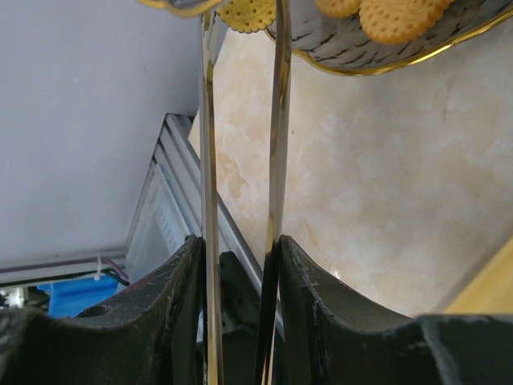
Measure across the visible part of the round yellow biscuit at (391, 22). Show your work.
Actual size: about 3.8 cm
Edge pixels: (361, 22), (435, 22)
Apparent size = 435 - 361 = 74 px
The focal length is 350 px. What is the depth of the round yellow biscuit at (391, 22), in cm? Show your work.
Depth = focal length * actual size / apparent size = 350 * 3.8 / 74 = 18.0 cm
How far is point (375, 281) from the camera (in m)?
0.213
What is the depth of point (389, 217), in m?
0.204
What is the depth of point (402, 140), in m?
0.195
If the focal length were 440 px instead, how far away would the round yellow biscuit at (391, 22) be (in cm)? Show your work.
Depth = focal length * actual size / apparent size = 440 * 3.8 / 74 = 22.6 cm
